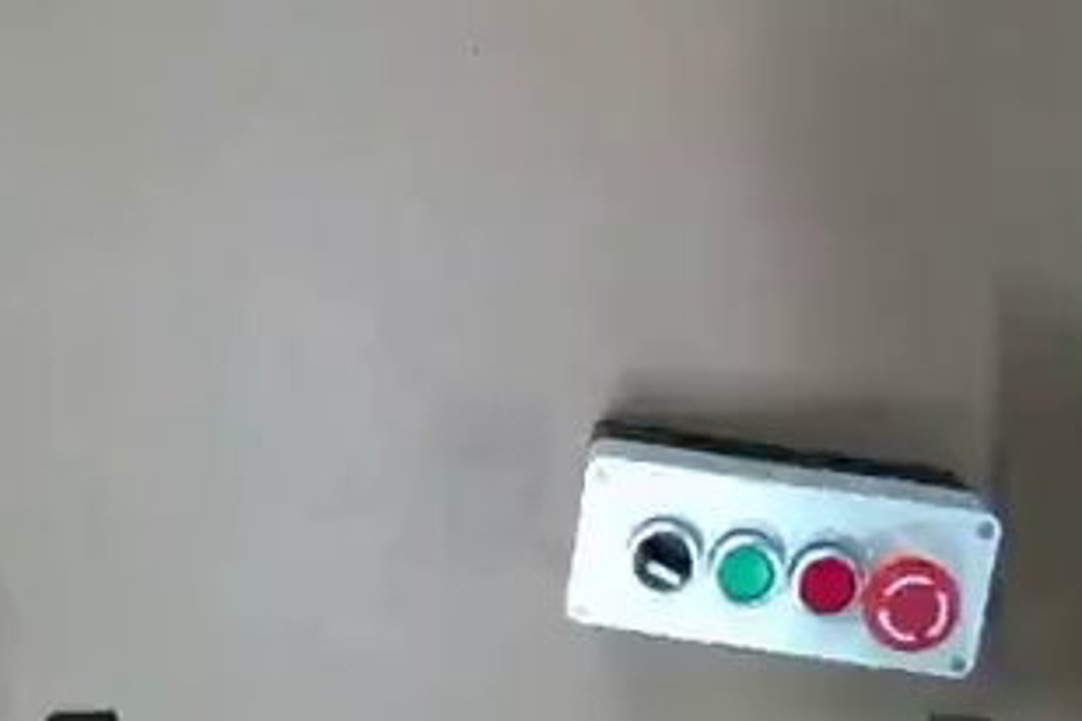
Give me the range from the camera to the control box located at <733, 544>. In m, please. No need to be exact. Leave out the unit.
0.54
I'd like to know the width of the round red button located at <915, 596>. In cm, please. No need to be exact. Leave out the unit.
4
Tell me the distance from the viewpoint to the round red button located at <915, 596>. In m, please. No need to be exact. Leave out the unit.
0.53
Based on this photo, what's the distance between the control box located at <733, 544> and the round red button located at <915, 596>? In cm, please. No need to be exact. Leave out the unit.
7
